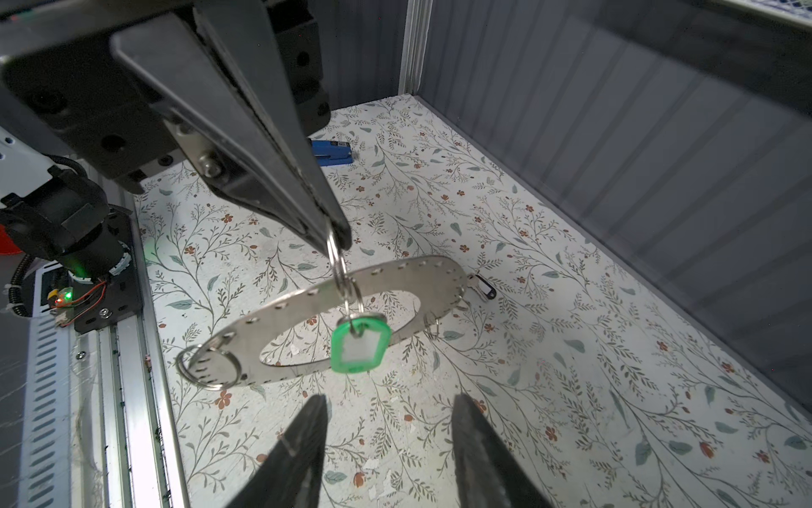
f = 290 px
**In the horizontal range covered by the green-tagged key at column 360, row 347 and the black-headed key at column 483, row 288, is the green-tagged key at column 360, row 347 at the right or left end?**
left

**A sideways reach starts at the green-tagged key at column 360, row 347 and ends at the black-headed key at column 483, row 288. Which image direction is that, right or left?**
right

